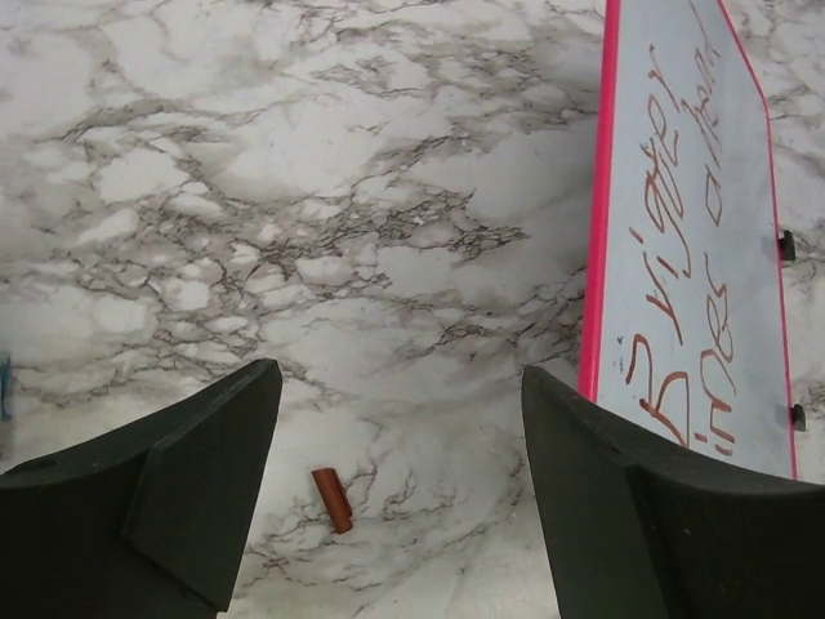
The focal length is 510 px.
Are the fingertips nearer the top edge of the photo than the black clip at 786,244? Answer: no
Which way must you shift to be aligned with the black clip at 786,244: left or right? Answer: right
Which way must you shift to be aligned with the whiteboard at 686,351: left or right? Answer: right
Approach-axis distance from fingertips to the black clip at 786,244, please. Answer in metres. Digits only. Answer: 0.237
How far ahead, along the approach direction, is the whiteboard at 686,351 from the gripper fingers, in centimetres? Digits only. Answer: 6.3
